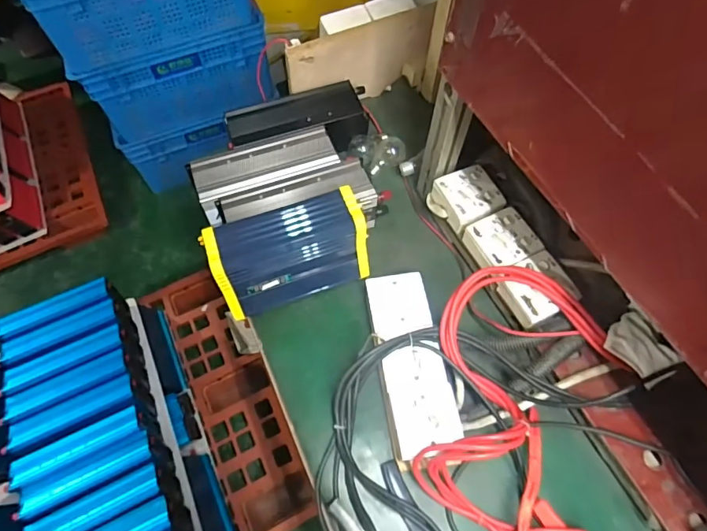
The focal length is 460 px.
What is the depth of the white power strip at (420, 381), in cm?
67.0
